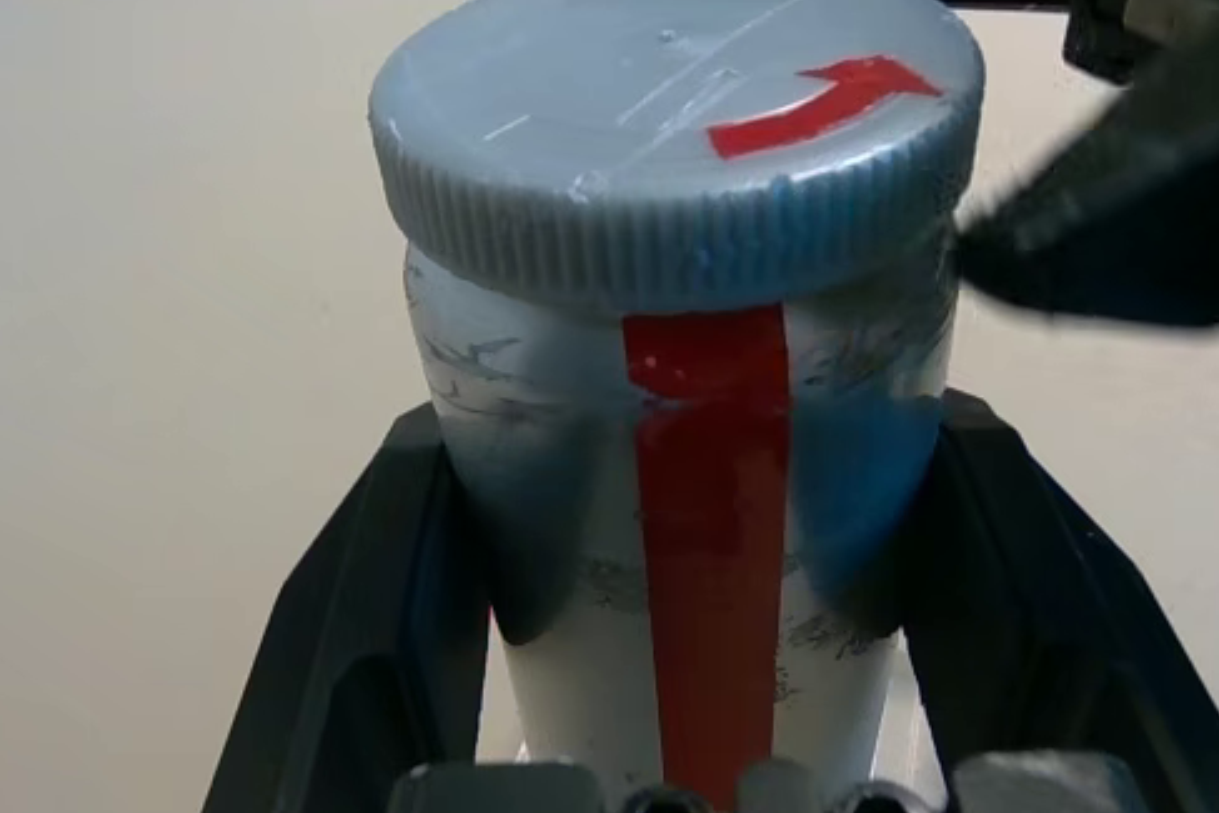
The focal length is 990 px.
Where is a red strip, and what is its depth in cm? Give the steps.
Pixel: (709, 446)
Edges: (647, 564), (782, 552)
Size in pixels = sqrt((782 - 647)^2 + (564 - 552)^2) = 136 px
Real size ≈ 1.2 cm
Distance from the camera = focal length * real size / size in pixels = 990 * 1.2 / 136 = 8.7 cm
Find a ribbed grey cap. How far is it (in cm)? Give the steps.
Pixel: (722, 131)
Edges: (377, 148), (977, 119)
Size in pixels = sqrt((977 - 377)^2 + (148 - 119)^2) = 601 px
Real size ≈ 4.7 cm
Distance from the camera = focal length * real size / size in pixels = 990 * 4.7 / 601 = 7.7 cm
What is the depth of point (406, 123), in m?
0.078
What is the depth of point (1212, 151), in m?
0.071
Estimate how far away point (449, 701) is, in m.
0.088
